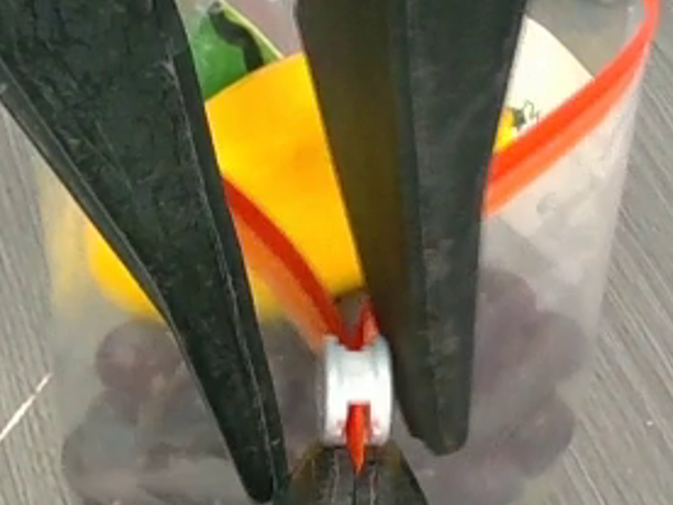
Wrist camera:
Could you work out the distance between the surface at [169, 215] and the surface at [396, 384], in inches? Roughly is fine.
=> 2 in
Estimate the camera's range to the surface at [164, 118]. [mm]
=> 98 mm
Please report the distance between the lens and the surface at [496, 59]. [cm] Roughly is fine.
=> 11 cm
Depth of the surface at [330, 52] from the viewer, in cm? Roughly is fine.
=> 13 cm
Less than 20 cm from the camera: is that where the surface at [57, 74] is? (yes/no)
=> Yes
